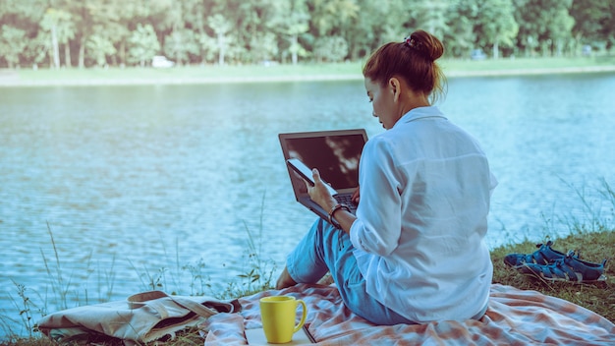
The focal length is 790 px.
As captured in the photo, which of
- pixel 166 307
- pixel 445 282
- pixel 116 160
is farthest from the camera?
pixel 116 160

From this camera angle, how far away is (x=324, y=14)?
43.2m

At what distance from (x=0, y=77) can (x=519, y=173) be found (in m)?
30.5

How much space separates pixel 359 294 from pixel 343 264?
0.32 ft

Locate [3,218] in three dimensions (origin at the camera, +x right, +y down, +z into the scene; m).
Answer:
(-3.33, 0.50, 8.68)

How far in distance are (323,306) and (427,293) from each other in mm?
539

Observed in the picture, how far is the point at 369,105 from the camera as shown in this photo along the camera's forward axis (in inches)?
901

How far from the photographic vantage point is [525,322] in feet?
7.15

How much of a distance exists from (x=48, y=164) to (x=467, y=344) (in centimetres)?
1209

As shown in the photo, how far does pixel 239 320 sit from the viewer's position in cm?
232

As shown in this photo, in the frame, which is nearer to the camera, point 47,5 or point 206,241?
point 206,241

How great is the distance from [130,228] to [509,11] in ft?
124

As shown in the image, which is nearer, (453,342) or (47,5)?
(453,342)

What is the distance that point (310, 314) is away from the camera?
2.32m

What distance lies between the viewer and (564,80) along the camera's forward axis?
30.0m

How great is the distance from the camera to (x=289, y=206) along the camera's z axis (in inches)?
345

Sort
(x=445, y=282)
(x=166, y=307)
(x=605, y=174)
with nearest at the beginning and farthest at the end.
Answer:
(x=445, y=282) < (x=166, y=307) < (x=605, y=174)

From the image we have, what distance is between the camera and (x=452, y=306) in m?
1.97

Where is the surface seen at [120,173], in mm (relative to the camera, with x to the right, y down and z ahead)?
(-2832, 7, 12008)

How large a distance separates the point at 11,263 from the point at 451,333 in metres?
5.41

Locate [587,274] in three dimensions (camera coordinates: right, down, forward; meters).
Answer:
(0.93, 0.34, 2.65)

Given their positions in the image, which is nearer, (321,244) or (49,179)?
(321,244)

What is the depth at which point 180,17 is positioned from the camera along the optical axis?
40.7 m
